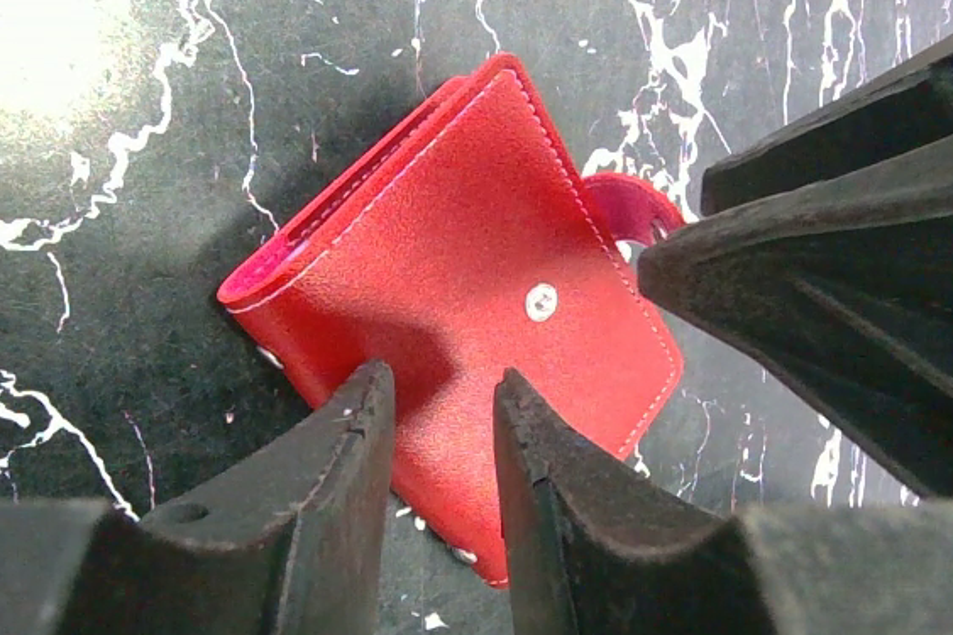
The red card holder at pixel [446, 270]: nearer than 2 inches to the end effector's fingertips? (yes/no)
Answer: Yes
